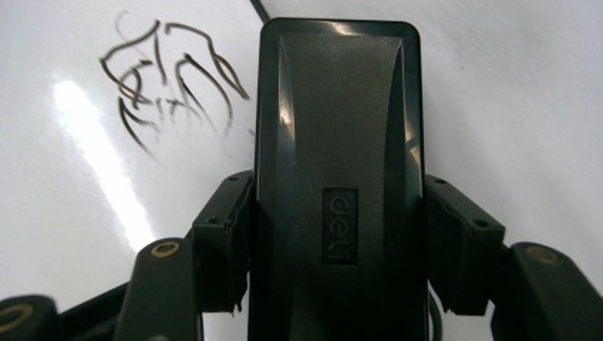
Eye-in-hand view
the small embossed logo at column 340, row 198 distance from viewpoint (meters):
0.075
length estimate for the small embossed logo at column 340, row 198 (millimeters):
18
